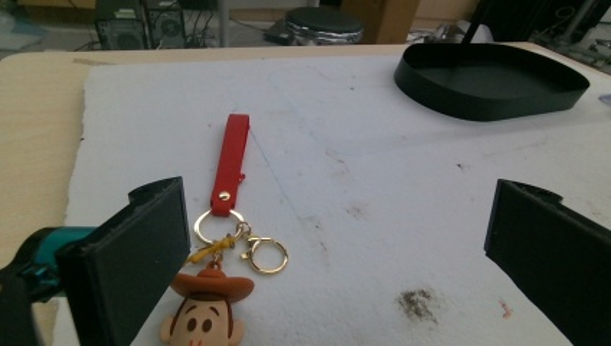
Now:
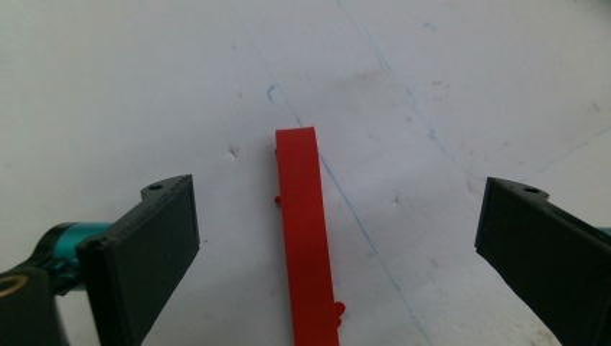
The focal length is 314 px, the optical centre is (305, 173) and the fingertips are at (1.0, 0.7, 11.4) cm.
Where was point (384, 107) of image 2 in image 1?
[289, 122]
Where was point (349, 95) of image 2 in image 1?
[273, 116]
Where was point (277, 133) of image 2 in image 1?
[230, 115]
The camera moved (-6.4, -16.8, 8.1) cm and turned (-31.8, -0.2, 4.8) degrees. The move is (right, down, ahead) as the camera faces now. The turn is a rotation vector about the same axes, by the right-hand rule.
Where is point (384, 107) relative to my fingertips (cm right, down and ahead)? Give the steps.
In image 1: (289, 122)
Lens distortion: small
Corrected for the turn = (289, 122) rotated by (31.8, 0.2, -4.8) degrees = (271, -98)
Disparity in y = -98 − 107 = -205 px
Pixels from centre = -98 − 173 = -271 px
Depth = (focal length × move down − pixels from centre × move ahead) ÷ disparity = (314 × (-16.8) − (-271) × 8.1) ÷ (-205) = (-5275.2 − (-2195.1)) ÷ (-205) = -3080.1 ÷ (-205) = 15.0 cm
Right of the camera = (x − centre x) × depth ÷ focal length = (384 − 305) × 15.0 ÷ 314 = 3.8 cm
Down from the camera = (y − centre y) × depth ÷ focal length = (107 − 173) × 15.0 ÷ 314 = -3.2 cm
From the fingertips = (right, down, depth) − fingertips = (3.8, -3.2, 15.0) − (1.0, 0.7, 11.4) = (2.8, -3.9, 3.6) cm
Between the fingers? no
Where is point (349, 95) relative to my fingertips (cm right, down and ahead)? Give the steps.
In image 1: (273, 116)
Lens distortion: small
Corrected for the turn = (273, 116) rotated by (31.8, 0.2, -4.8) degrees = (249, -106)
Disparity in y = -106 − 95 = -201 px
Pixels from centre = -106 − 173 = -279 px
Depth = (focal length × move down − pixels from centre × move ahead) ÷ disparity = (314 × (-16.8) − (-279) × 8.1) ÷ (-201) = (-5275.2 − (-2259.9)) ÷ (-201) = -3015.3 ÷ (-201) = 15.0 cm
Right of the camera = (x − centre x) × depth ÷ focal length = (349 − 305) × 15.0 ÷ 314 = 2.1 cm
Down from the camera = (y − centre y) × depth ÷ focal length = (95 − 173) × 15.0 ÷ 314 = -3.7 cm
From the fingertips = (right, down, depth) − fingertips = (2.1, -3.7, 15.0) − (1.0, 0.7, 11.4) = (1.1, -4.4, 3.6) cm
Between the fingers? no
